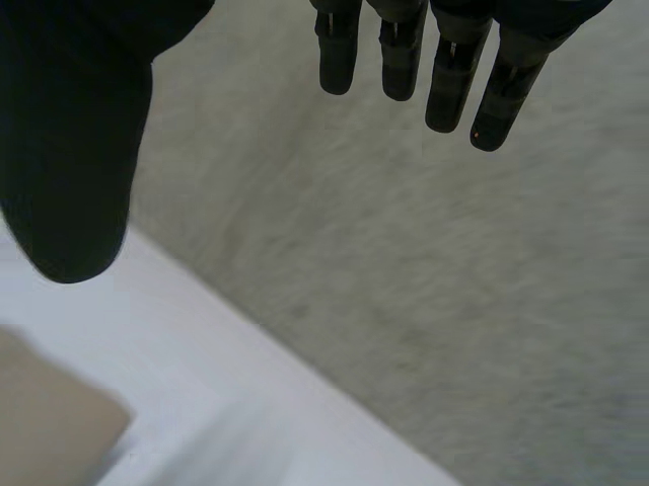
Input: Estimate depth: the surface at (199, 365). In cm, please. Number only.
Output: 53.1
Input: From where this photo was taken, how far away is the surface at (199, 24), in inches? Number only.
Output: 28.8
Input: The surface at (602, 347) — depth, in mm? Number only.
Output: 616
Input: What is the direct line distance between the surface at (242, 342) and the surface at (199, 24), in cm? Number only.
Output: 57.9
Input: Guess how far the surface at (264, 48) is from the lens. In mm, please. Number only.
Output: 708
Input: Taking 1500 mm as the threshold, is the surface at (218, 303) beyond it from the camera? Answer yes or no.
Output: No
